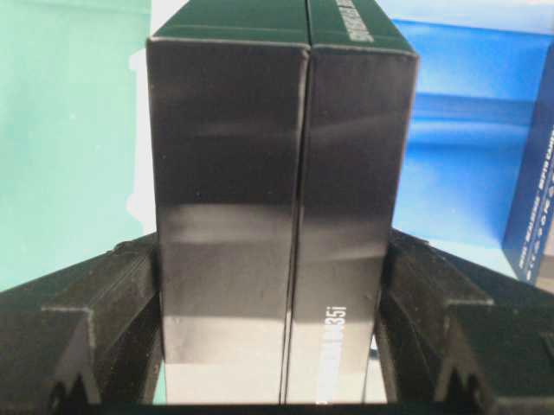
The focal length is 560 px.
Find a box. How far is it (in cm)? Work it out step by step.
Pixel: (277, 216)
Edges: (156, 201), (394, 201)
Span in the image = 394 - 156 = 238 px
Real span ≈ 4.6 cm
Distance from the camera = focal length × real span / span in the image = 560 × 4.6 / 238 = 10.8 cm
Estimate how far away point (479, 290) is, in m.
0.100
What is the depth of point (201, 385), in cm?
13.4
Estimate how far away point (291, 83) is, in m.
0.096
